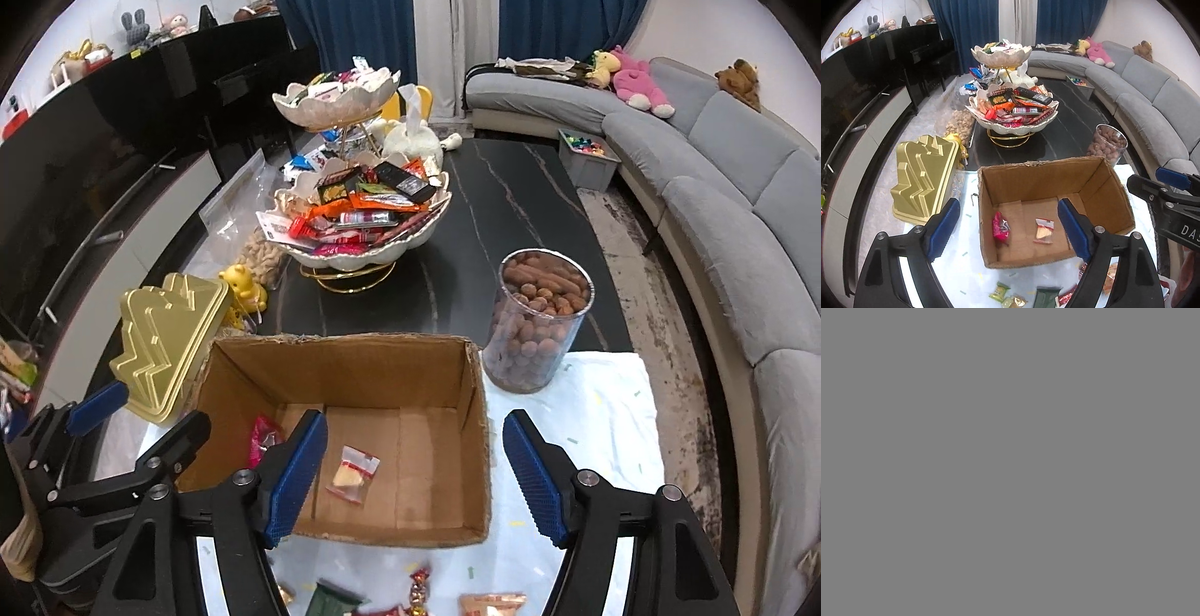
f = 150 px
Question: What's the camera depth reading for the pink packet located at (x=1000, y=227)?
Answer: About 0.8ft

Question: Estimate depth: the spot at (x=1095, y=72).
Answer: About 3.8ft

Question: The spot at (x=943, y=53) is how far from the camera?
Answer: About 4.9ft

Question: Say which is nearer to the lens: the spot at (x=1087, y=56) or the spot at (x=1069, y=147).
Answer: The spot at (x=1069, y=147)

